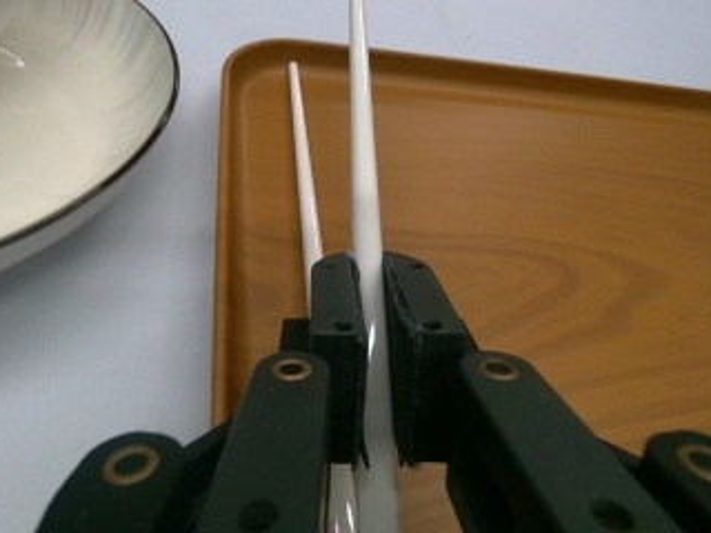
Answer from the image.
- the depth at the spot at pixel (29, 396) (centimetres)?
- Maybe 10.5 cm.
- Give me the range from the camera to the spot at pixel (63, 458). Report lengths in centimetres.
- About 9.9 cm.
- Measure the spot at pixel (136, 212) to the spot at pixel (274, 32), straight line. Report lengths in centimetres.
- I'd say 14.3 cm.
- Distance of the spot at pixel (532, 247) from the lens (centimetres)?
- Maybe 17.6 cm.
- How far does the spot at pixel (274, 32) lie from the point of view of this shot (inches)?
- It's about 9.6 in away.
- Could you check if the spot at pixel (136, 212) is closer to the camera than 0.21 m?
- yes
